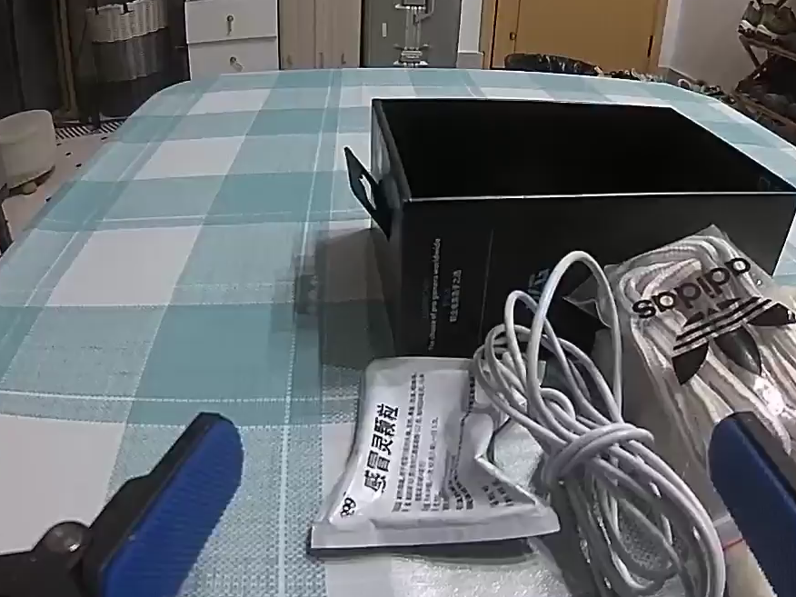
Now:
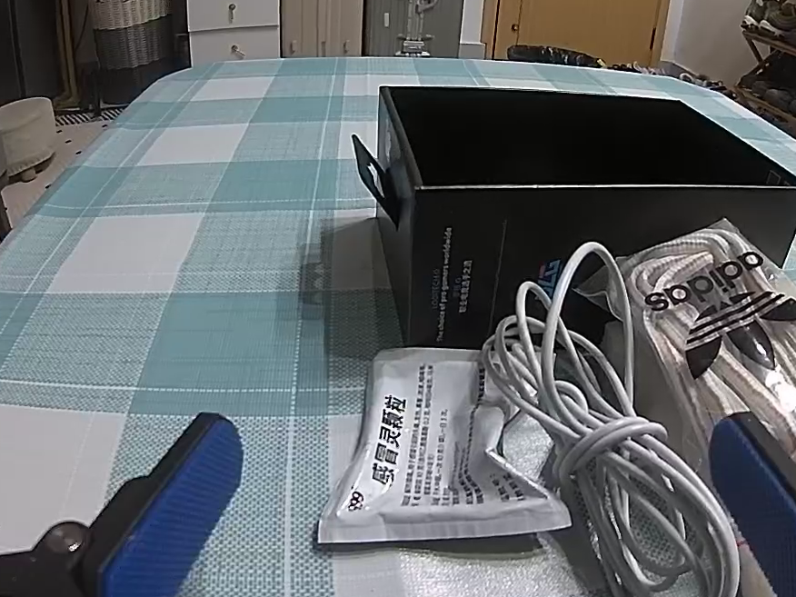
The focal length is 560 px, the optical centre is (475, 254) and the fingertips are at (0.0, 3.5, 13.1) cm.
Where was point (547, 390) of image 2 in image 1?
[533, 398]
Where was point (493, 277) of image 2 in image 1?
[482, 287]
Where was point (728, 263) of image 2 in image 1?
[715, 269]
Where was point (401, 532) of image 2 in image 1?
[392, 538]
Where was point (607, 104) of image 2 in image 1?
[600, 113]
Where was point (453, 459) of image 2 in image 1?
[444, 466]
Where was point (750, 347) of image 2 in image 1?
[737, 353]
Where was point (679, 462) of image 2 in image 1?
[665, 468]
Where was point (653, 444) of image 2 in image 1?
[640, 450]
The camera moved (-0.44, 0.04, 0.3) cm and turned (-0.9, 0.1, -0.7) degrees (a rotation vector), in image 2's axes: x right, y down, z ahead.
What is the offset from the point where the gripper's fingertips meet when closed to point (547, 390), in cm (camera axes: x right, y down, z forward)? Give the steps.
Same point in image 1: (533, 398)
Lens distortion: small
With the camera's turn undone = (533, 398) rotated by (0.9, -0.1, 0.7) degrees = (530, 389)
Parallax in x = 530 - 547 = -17 px
Pixels from centre = 530 - 475 = 55 px
Depth = (focal length · move right - pixels from centre · move ahead) / parallax = (560 · (-0.44) - 55 · 0.3) / (-17) = (-246.4 - 16.5) / (-17) = -262.9 / (-17) = 15.5 cm
Right of the camera = (x - centre x) · depth / focal length = (547 - 475) · 15.5 / 560 = 2.0 cm
Down from the camera = (y - centre y) · depth / focal length = (390 - 254) · 15.5 / 560 = 3.8 cm
From the fingertips = (right, down, depth) - fingertips = (2.0, 3.8, 15.5) - (0.0, 3.5, 13.1) = (2.0, 0.3, 2.4) cm
If I closed now, would that point be between the fingertips? no
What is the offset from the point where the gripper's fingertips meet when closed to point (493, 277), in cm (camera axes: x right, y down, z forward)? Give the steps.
Same point in image 1: (482, 287)
Lens distortion: too large to triangulate
Depth ≈ 19.7 cm
Right of the camera = (x - centre x) · depth / focal length = (493 - 475) · 19.7 / 560 = 0.6 cm
Down from the camera = (y - centre y) · depth / focal length = (277 - 254) · 19.7 / 560 = 0.8 cm
From the fingertips = (right, down, depth) - fingertips = (0.6, 0.8, 19.7) - (0.0, 3.5, 13.1) = (0.6, -2.7, 6.6) cm
If I closed now, would that point be between the fingertips? no
